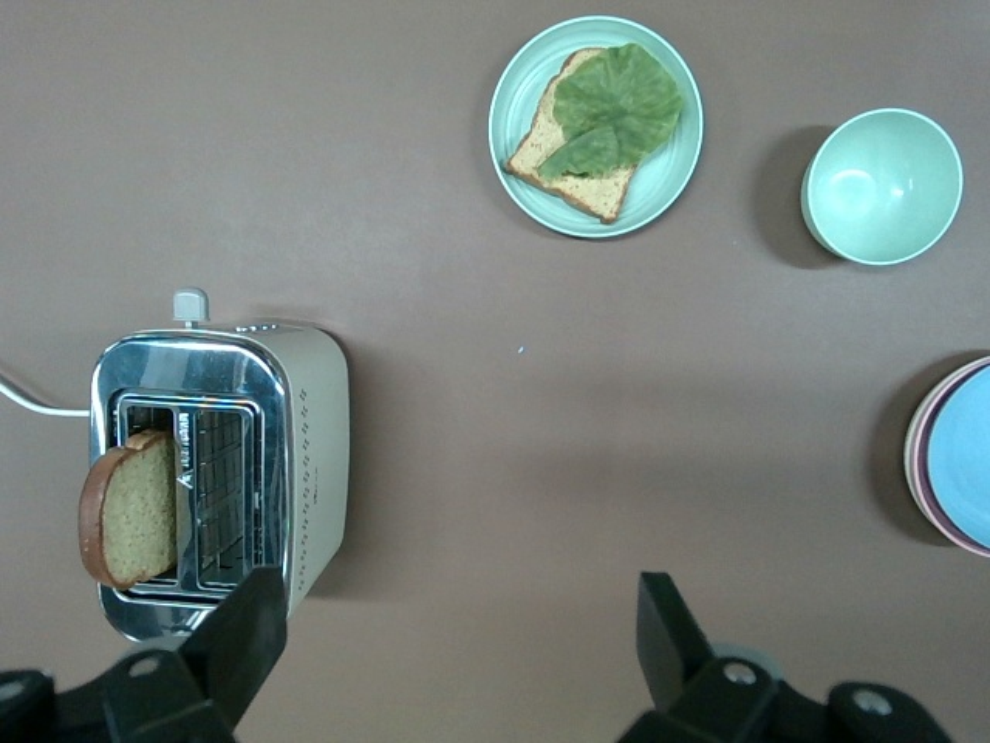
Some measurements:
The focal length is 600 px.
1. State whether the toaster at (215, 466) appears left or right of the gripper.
left
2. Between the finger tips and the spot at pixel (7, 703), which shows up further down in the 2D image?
the spot at pixel (7, 703)
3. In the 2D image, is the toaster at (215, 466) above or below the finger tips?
above
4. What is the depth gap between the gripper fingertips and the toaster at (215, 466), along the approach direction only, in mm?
304 millimeters
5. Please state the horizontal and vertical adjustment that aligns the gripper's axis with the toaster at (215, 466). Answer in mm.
214 millimeters to the left, 34 millimeters down
